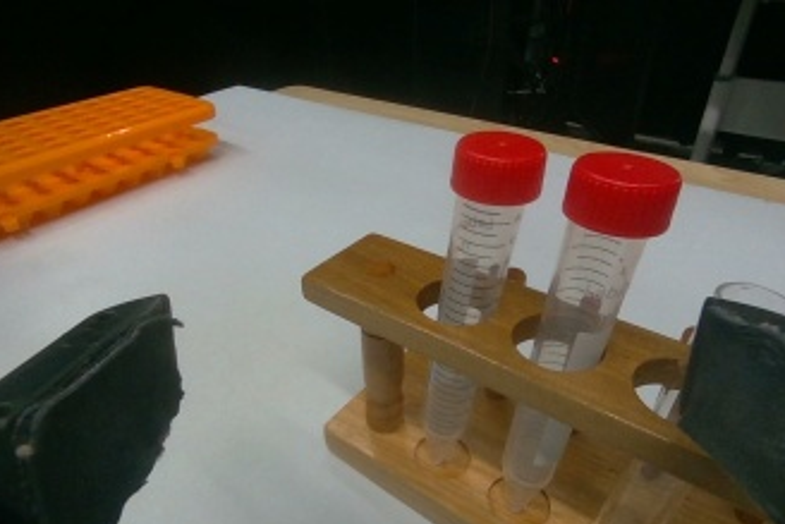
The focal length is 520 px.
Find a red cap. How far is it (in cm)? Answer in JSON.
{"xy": [496, 178], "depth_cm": 11.2}
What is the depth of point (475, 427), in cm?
19.4
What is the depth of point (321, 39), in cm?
161.3
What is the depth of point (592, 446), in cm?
18.2
